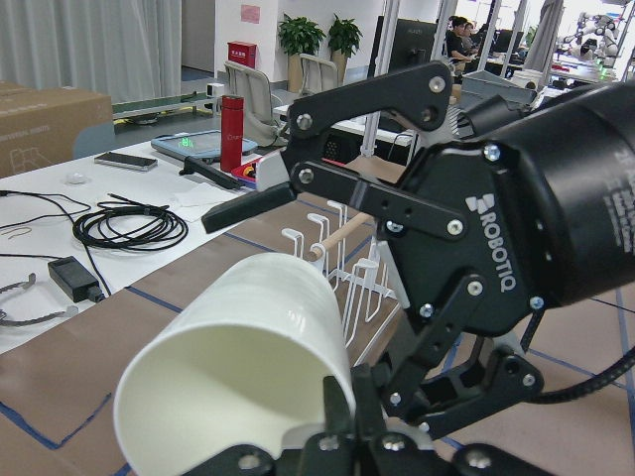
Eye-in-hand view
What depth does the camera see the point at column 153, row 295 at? About 69.7 centimeters.
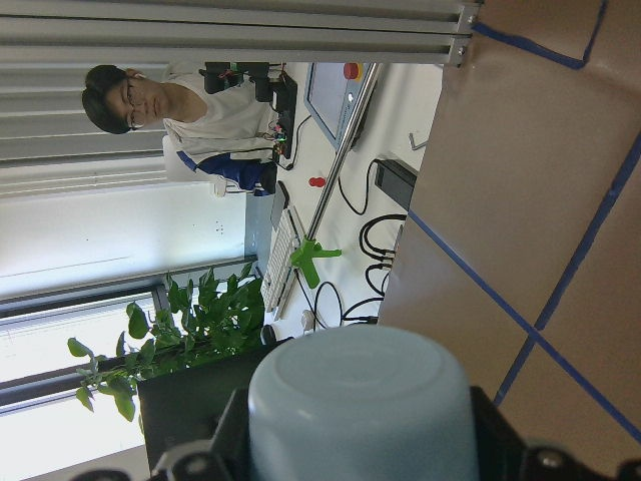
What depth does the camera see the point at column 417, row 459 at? About 10.1 centimeters.
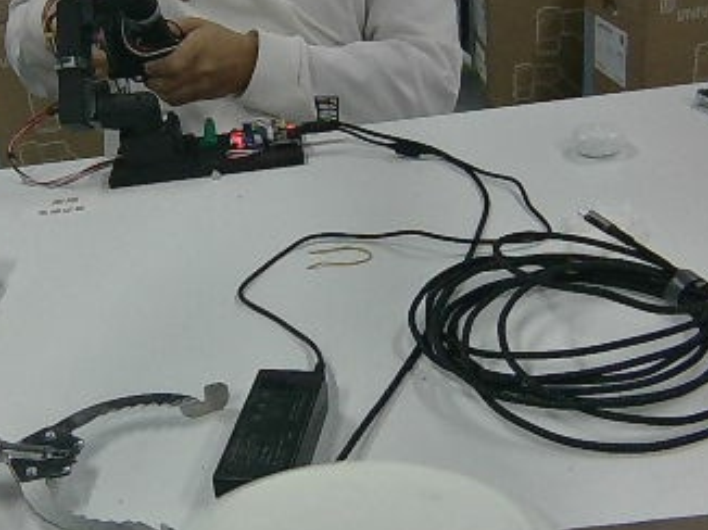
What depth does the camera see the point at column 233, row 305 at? About 77.5 centimeters.
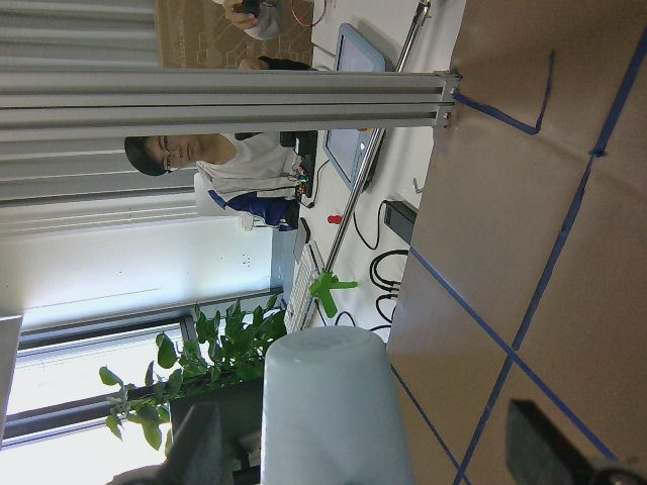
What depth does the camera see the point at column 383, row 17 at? About 86.1 centimeters.
